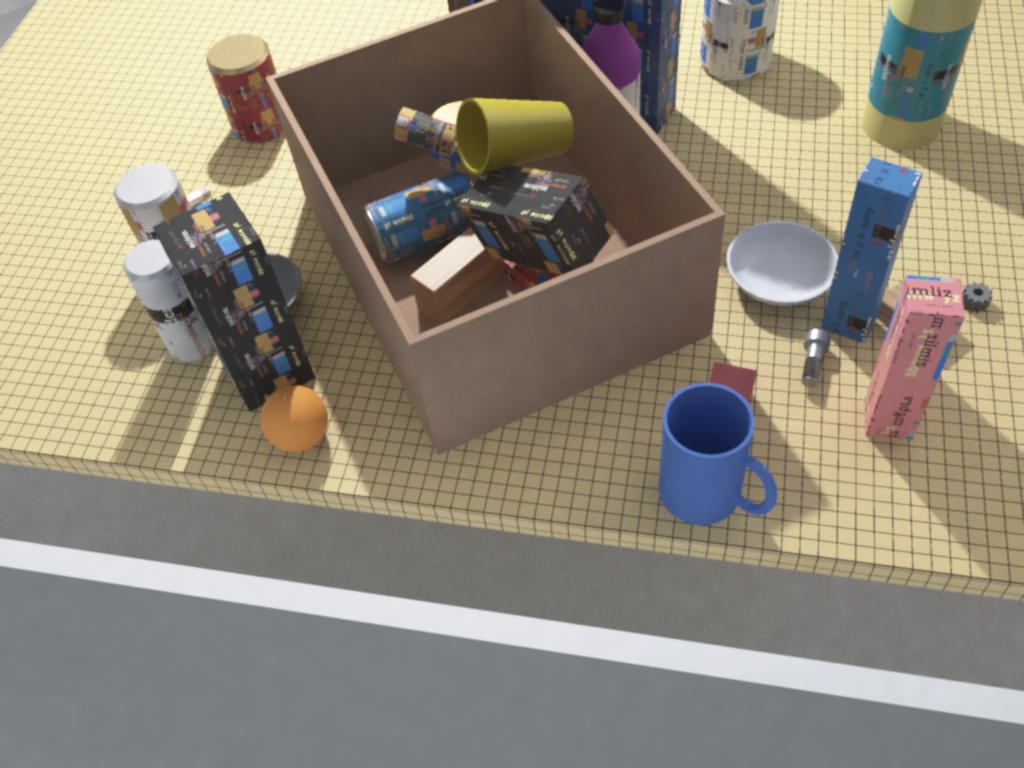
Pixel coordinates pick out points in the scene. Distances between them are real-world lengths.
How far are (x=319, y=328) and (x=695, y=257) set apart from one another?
0.40m

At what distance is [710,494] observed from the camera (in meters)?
0.88

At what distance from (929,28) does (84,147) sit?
988 millimetres

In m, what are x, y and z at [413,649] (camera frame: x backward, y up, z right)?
(-0.703, -0.180, -0.067)

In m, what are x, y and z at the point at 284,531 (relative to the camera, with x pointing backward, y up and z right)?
(-1.863, -0.265, -0.408)

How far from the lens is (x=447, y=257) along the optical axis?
105.8cm

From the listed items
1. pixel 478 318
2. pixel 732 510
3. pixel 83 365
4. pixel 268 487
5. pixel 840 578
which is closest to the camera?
pixel 478 318

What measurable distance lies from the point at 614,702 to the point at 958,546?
0.37 metres

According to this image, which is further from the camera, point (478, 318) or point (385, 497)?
point (385, 497)

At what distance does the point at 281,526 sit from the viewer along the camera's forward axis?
1.87 m

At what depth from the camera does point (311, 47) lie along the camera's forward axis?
54.27 inches

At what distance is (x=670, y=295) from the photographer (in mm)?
961

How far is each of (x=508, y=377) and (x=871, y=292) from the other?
347 millimetres

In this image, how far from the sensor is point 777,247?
1095 millimetres

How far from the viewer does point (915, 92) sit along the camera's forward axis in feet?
3.65

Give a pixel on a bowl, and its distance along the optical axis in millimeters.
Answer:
(782, 262), 1087 millimeters

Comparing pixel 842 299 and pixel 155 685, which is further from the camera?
pixel 842 299

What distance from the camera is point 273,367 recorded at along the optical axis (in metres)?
1.01

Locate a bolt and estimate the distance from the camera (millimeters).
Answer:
(814,355), 994 millimeters
